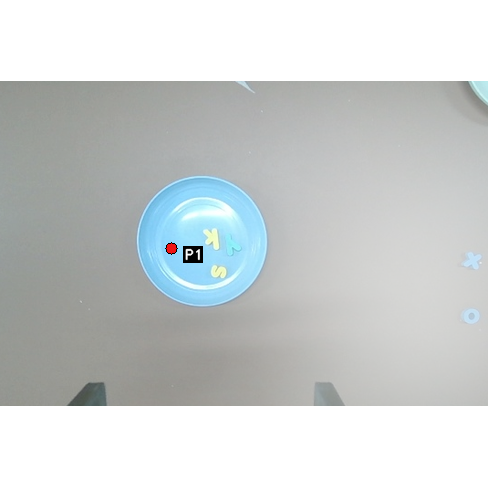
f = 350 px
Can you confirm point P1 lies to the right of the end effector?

no

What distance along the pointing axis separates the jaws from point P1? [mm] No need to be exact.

around 392 millimeters

